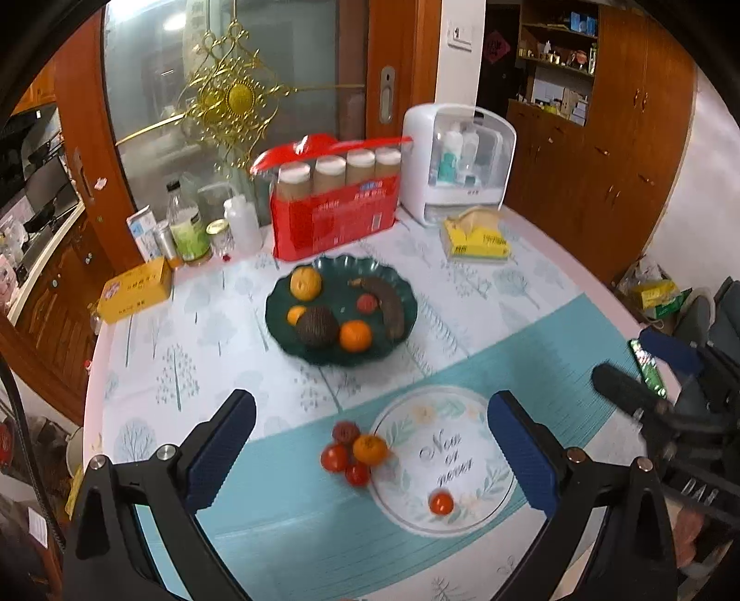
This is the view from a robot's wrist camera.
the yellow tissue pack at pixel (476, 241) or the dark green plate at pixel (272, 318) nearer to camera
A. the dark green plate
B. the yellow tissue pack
A.
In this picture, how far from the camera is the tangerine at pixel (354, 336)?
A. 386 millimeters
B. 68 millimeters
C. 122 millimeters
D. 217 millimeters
A.
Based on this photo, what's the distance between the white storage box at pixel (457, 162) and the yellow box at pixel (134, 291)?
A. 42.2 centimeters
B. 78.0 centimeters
B.
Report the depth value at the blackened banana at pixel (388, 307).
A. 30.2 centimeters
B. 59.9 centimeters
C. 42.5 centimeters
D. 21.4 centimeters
C.
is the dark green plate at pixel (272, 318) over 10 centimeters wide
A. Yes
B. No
A.
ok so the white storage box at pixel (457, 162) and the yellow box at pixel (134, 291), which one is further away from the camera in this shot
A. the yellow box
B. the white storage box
B.
